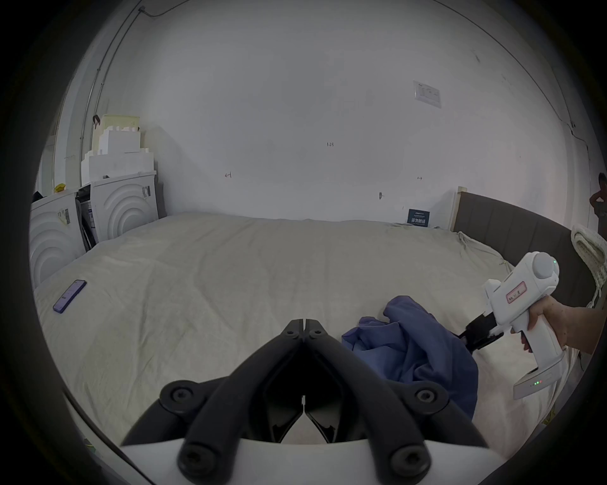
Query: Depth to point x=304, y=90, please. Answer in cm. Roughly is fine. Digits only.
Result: 83
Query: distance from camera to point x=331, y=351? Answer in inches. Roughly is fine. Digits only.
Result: 3
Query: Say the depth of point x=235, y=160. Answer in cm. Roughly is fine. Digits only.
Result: 102
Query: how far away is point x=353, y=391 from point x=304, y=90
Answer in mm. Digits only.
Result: 1254
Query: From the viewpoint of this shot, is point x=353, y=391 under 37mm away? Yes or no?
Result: no
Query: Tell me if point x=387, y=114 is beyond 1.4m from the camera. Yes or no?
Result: no
